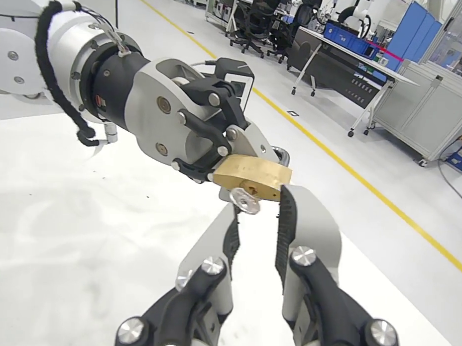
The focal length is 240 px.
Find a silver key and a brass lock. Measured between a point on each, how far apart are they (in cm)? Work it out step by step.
Silver key: pixel (247, 200), depth ≈ 15.3 cm
Brass lock: pixel (252, 176), depth ≈ 14.9 cm
Difference across the image ≈ 1.5 cm
Depth difference = 15.3 − 14.9 = 0.4 cm
Total distance = √(difference across the image² + depth difference²) = √(1.5² + 0.4²) = 1.6 cm
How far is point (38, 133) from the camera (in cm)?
43.5
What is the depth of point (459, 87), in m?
2.185
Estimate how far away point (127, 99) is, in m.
0.160
